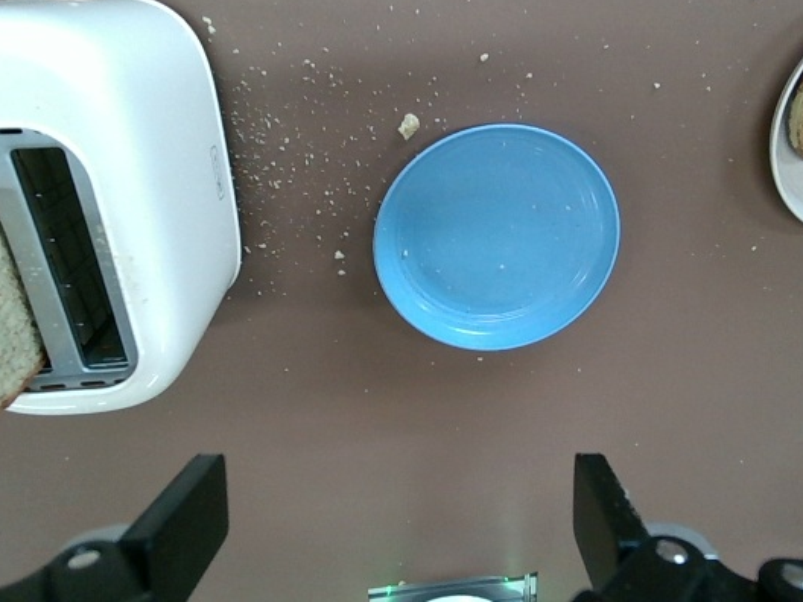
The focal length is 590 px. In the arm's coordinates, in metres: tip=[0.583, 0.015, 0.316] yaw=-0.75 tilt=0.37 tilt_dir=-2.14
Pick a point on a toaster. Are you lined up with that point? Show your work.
Toaster: at (85, 104)
Spot straight below the gripper: (394, 142)
Offset right in the image ≈ -0.140 m
Offset up in the image ≈ 0.071 m
Image right, in the arm's axes = (cos(yaw), sin(yaw)) = (cos(-0.75), sin(-0.75)) = (0.732, -0.682)
Image up, in the arm's axes = (-sin(yaw), cos(yaw)) = (0.682, 0.732)
Move = offset right × image right + offset up × image up = -0.140 × (0.732, -0.682) + 0.071 × (0.682, 0.732) = (-0.054, 0.147) m
Goal = tip + move = (0.583, 0.015) + (-0.054, 0.147) = (0.529, 0.162) m
Distance to move = √((-0.054)² + 0.147²) = 0.157 m
Lined up (within 0.02 m)? 0.157 ≥ 0.02, so no
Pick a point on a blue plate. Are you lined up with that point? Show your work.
Blue plate: at (498, 230)
Spot straight below the gripper: (394, 142)
Offset right in the image ≈ 0.080 m
Offset up in the image ≈ -0.076 m
Image right, in the arm's axes = (cos(yaw), sin(yaw)) = (cos(-0.75), sin(-0.75)) = (0.732, -0.682)
Image up, in the arm's axes = (-sin(yaw), cos(yaw)) = (0.682, 0.732)
Move = offset right × image right + offset up × image up = 0.080 × (0.732, -0.682) + (-0.076) × (0.682, 0.732) = (0.007, -0.110) m
Goal = tip + move = (0.583, 0.015) + (0.007, -0.110) = (0.590, -0.095) m
Distance to move = √(0.007² + (-0.110)²) = 0.110 m
Lined up (within 0.02 m)? 0.110 ≥ 0.02, so no
